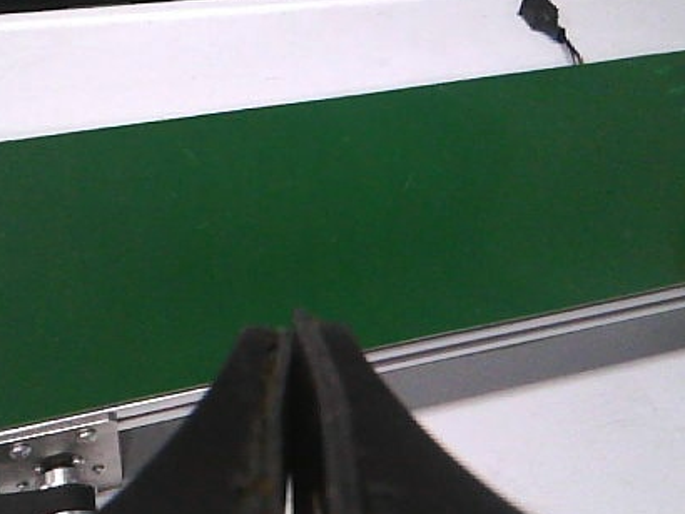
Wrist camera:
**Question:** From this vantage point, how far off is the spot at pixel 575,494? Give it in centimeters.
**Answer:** Roughly 39.7 centimeters.

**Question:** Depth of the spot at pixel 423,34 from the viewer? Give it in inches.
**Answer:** Approximately 22.8 inches.

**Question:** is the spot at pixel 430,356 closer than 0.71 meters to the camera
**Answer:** yes

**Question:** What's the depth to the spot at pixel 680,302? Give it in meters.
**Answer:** It's about 0.395 meters away.

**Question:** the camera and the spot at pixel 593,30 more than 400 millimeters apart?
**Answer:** yes

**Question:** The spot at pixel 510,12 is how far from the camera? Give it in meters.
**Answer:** That's 0.607 meters.

